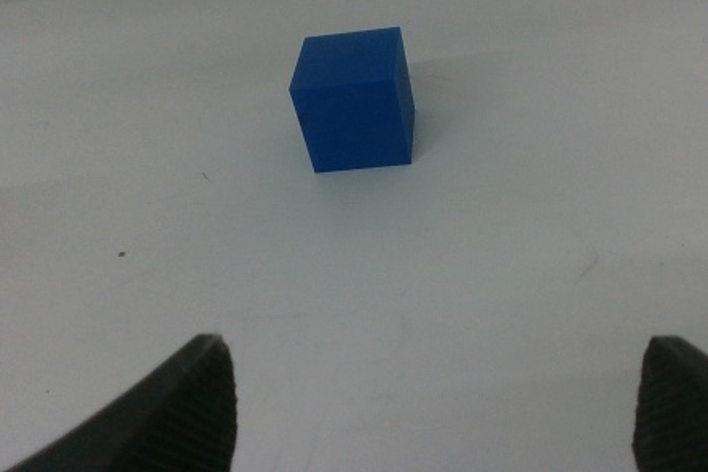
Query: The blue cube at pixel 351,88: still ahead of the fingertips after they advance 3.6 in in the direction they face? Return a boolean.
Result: True
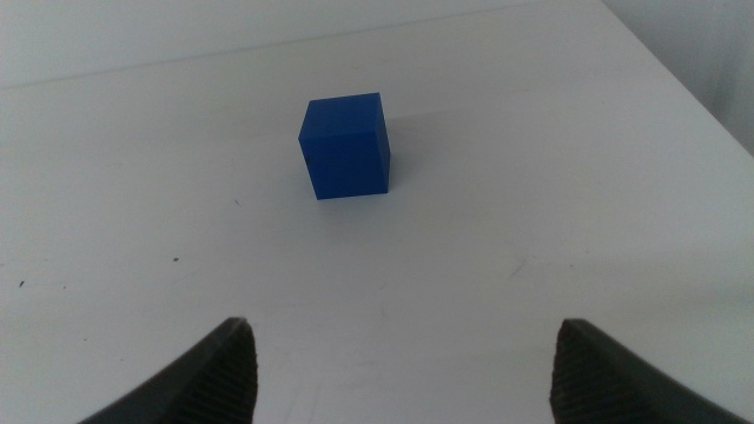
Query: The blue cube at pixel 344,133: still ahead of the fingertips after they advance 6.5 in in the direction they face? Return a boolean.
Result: True
